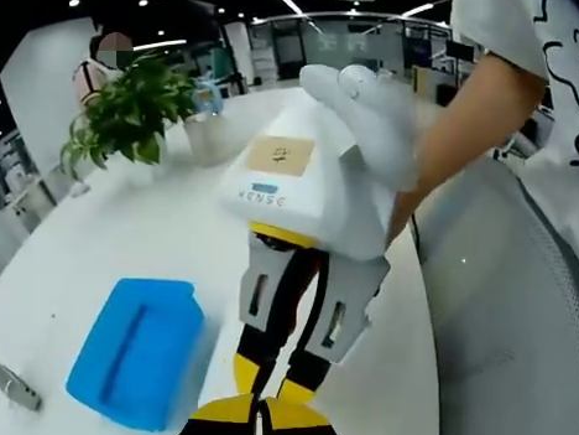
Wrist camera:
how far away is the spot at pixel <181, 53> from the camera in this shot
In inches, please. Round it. 172
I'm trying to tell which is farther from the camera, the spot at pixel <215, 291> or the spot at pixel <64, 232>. spot at pixel <64, 232>
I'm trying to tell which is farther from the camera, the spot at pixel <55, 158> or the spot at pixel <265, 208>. spot at pixel <55, 158>
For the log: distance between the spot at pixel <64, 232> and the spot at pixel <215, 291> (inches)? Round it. 24
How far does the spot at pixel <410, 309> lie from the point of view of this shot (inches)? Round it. 10
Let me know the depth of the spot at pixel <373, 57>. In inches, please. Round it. 182
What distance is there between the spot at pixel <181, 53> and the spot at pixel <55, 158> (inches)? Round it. 141
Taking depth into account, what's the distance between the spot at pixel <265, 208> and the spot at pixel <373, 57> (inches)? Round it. 236
